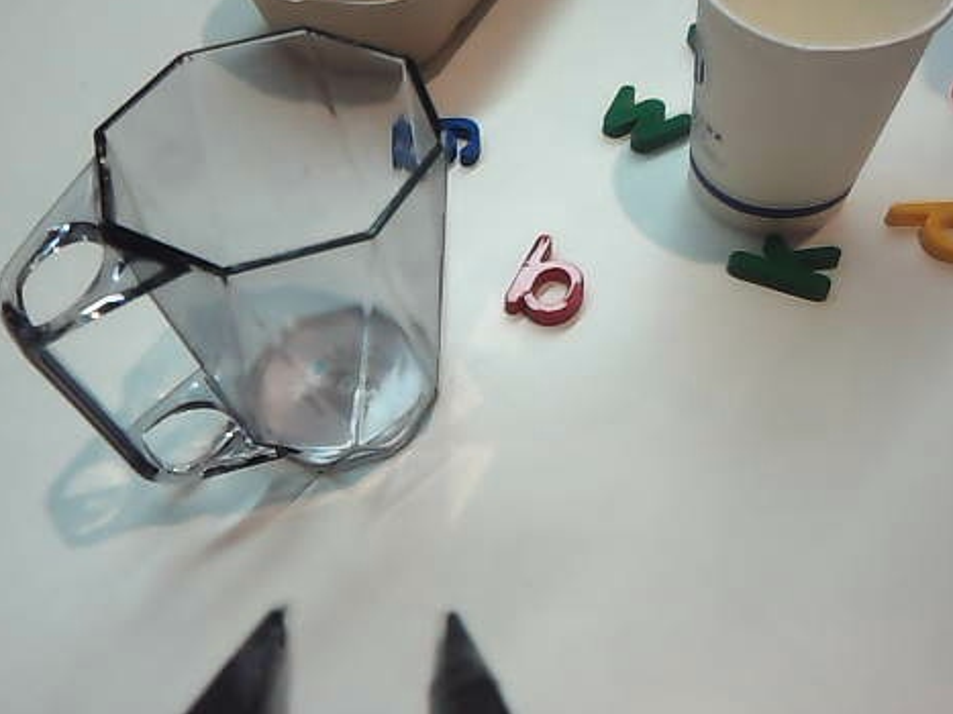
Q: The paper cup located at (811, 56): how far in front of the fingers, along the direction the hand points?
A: The paper cup located at (811, 56): 0.181 meters.
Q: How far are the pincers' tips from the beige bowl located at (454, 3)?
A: About 0.305 meters from the beige bowl located at (454, 3).
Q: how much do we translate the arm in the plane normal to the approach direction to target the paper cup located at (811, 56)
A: Translate 0.103 meters to the right and 0.012 meters up.
